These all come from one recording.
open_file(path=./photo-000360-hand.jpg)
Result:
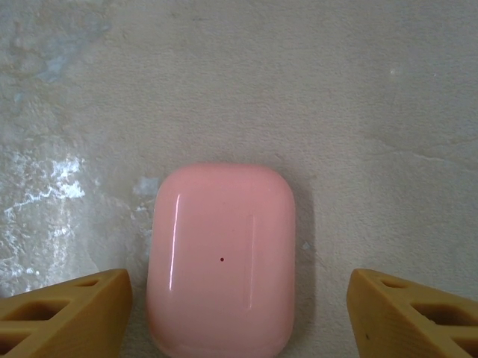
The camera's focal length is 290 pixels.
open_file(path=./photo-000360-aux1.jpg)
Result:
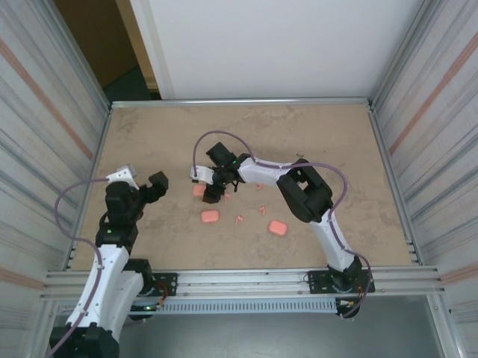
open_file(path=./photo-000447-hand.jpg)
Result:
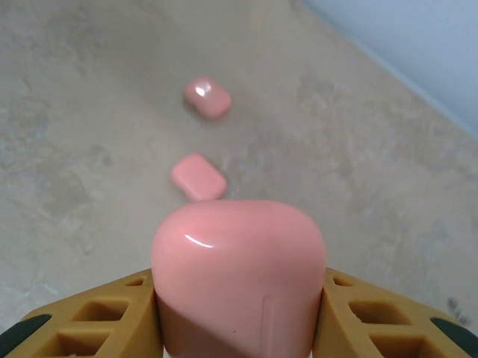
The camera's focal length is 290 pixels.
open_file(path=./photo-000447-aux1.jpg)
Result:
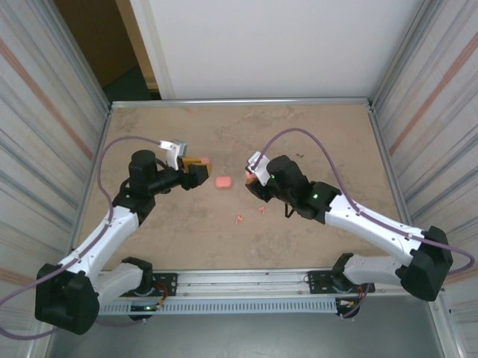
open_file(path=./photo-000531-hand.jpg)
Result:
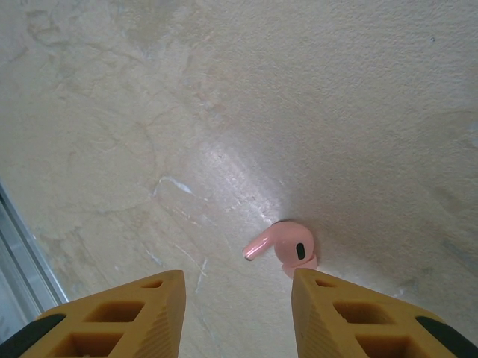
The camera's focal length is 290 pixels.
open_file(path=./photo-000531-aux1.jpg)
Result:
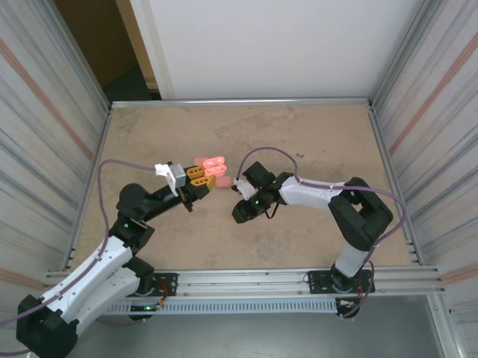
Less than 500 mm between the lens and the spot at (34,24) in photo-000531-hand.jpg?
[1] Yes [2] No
1

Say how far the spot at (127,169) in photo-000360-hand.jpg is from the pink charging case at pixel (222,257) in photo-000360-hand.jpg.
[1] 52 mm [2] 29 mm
1

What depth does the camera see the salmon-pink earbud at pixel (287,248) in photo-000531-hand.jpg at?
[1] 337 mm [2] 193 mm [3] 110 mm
3

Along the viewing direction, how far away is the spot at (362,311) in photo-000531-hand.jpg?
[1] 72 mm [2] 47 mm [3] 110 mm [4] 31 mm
1

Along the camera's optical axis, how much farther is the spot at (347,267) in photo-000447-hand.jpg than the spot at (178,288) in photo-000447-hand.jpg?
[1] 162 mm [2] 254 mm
2

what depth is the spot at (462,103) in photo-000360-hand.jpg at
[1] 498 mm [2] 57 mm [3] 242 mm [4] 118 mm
4

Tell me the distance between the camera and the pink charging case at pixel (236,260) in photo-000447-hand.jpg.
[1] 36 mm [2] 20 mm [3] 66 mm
3

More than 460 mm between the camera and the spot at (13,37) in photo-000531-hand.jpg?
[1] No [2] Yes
1

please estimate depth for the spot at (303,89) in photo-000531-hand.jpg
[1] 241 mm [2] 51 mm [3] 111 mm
3

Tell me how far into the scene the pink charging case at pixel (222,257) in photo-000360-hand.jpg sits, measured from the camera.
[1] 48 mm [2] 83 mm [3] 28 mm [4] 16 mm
2

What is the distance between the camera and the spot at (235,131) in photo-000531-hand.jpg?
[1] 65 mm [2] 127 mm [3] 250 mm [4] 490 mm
2

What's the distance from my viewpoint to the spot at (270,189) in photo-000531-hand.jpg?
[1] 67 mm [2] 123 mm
2

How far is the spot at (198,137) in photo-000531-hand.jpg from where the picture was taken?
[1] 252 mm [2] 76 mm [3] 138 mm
3

